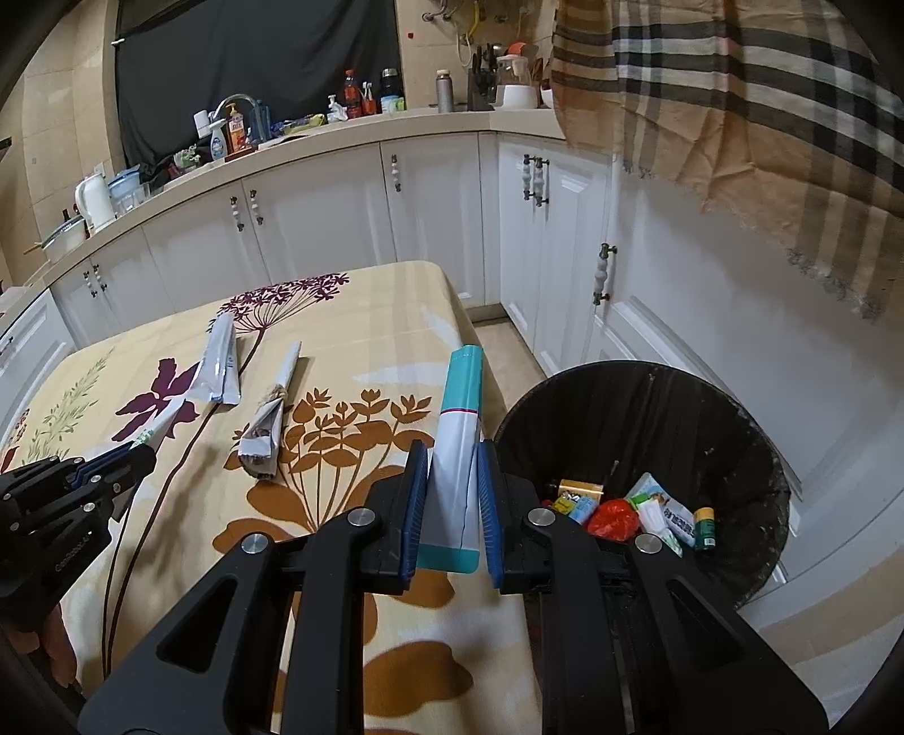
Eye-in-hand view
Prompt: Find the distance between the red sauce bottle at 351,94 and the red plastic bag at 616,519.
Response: ~1.685 metres

